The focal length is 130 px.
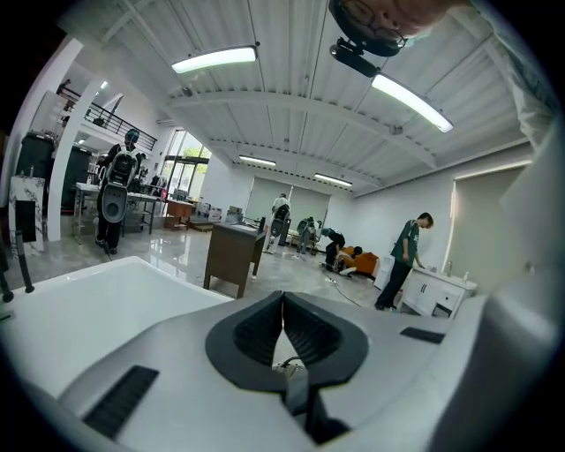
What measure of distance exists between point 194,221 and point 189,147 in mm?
3466

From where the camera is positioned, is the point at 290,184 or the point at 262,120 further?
the point at 290,184

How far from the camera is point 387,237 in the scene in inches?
124.13

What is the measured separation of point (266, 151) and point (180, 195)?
295.0cm

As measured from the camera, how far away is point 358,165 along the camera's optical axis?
3.24 m

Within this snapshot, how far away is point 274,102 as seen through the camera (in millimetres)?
1663

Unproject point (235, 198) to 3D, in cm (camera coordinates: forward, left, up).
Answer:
(483.0, 174.8, 106.1)

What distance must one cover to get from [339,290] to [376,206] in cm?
323.8

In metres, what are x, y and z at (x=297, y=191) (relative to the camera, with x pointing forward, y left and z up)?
(4.767, -0.602, 1.288)

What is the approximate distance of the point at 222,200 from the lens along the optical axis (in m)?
4.86

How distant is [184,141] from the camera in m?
4.64

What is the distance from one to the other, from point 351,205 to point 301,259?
114.13 inches

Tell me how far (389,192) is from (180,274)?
5255 millimetres

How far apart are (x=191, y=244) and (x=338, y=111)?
12.323 feet

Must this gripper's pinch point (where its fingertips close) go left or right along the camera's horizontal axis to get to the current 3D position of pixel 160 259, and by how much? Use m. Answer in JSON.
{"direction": "left", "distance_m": 1.808}

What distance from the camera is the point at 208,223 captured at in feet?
15.14

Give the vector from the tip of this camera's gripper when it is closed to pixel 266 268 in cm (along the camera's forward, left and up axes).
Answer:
(239.4, 30.5, -77.6)

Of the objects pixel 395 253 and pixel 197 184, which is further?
pixel 197 184

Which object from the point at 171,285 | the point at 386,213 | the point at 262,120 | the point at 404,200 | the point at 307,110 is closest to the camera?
the point at 171,285

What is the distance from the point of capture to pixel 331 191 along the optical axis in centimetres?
474.9

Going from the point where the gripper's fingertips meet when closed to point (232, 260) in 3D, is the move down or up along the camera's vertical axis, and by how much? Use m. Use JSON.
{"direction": "down", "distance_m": 0.301}

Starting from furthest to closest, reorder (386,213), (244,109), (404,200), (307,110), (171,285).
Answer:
(386,213) → (404,200) → (244,109) → (307,110) → (171,285)

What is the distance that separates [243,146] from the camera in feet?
12.25

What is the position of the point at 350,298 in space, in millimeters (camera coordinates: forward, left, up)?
(1940, -1156, -1230)

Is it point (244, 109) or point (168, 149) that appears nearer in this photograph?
point (244, 109)

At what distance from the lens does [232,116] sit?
2.44m

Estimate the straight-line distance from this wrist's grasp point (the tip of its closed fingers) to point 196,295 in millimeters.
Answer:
599
